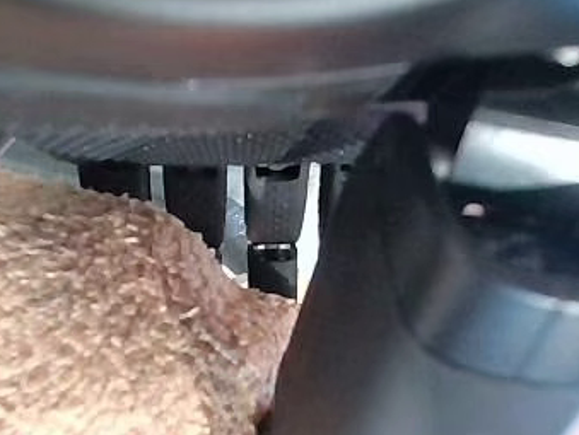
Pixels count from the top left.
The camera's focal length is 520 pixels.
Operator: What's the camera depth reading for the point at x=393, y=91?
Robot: Approx. 6.1 cm.
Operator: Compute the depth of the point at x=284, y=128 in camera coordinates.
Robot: Approx. 6.8 cm.
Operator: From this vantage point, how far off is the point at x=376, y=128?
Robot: Approx. 6.6 cm.
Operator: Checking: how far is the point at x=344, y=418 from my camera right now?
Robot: Approx. 6.7 cm.
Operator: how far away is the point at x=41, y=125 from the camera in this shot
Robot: Approx. 6.4 cm.
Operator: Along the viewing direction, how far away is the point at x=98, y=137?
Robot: Approx. 6.8 cm.
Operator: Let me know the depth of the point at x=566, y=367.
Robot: Approx. 5.5 cm.
